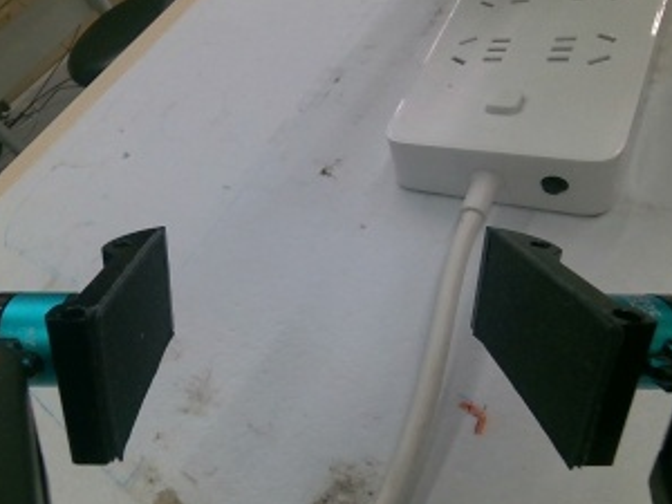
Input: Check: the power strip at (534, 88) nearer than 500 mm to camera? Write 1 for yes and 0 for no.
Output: 1
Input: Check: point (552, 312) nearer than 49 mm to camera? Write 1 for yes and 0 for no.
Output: 0
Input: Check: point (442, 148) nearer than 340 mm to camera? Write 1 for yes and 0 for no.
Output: 1
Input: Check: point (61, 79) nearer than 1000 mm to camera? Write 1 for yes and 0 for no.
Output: 0
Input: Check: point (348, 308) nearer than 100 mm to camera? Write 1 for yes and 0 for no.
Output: 0
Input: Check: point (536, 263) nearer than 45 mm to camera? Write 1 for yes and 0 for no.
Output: 0
